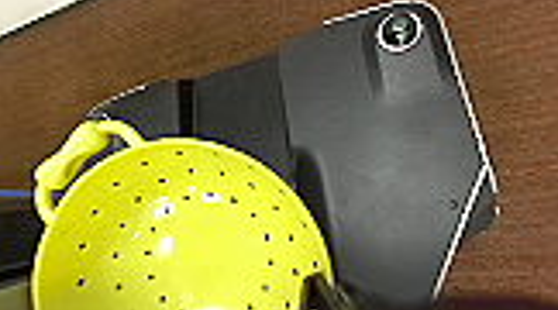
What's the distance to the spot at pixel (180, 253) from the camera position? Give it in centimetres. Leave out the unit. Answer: 16.0
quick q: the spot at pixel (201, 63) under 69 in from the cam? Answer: Yes.
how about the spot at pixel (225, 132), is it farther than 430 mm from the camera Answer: Yes.
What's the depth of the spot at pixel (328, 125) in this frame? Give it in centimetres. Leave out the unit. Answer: 43.1
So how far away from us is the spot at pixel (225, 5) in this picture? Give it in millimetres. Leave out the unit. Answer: 784
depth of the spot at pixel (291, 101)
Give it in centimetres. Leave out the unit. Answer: 45.8
